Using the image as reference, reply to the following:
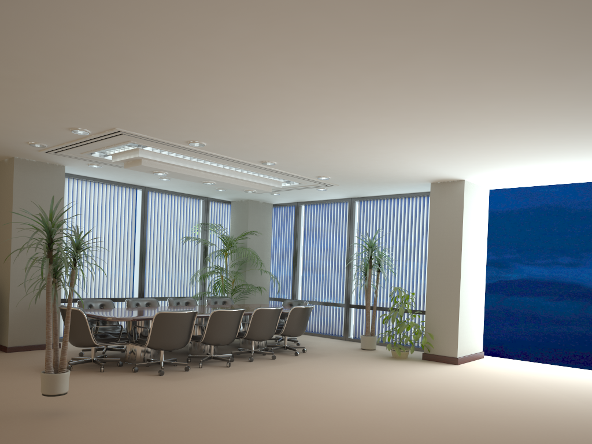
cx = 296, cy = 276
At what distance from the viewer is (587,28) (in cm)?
322

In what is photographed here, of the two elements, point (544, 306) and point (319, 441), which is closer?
point (319, 441)

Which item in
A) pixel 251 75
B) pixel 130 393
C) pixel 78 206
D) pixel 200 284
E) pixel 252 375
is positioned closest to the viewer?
pixel 251 75

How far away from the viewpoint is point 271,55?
3.81 meters

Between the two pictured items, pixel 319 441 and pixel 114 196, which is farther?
pixel 114 196

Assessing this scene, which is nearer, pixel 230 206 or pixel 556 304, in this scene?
pixel 230 206

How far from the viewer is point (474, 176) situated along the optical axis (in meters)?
8.06

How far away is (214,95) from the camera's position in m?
4.75

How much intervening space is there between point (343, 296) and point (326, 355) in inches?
101

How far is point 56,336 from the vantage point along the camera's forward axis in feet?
15.9

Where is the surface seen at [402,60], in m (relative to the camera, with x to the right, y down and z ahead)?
(0.80, -1.62, 3.82)

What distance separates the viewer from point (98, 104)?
5162 mm

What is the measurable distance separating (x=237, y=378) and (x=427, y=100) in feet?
13.4

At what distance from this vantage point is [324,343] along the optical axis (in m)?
10.4

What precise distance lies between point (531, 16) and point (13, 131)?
5.93m

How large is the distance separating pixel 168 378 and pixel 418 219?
5.78m

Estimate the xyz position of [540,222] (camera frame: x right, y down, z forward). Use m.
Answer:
(15.28, -3.38, 31.90)

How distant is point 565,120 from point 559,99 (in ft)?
2.21

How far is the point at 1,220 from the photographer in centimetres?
819

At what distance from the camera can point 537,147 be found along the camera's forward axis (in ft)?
20.1

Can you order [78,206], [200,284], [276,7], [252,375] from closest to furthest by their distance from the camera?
1. [276,7]
2. [252,375]
3. [78,206]
4. [200,284]

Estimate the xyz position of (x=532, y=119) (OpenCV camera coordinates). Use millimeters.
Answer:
(2367, -1566, 5109)

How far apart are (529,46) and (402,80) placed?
101 cm
